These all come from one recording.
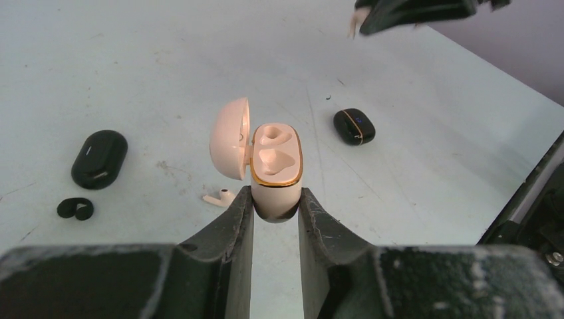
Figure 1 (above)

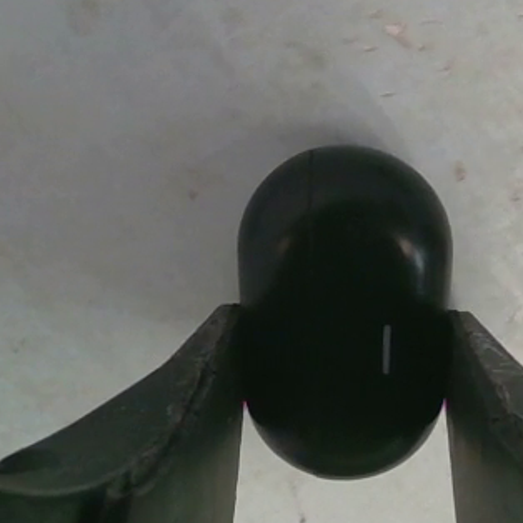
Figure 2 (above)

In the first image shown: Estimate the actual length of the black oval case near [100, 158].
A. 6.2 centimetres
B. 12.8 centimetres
A.

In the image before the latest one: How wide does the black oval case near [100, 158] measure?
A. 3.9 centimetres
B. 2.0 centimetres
A.

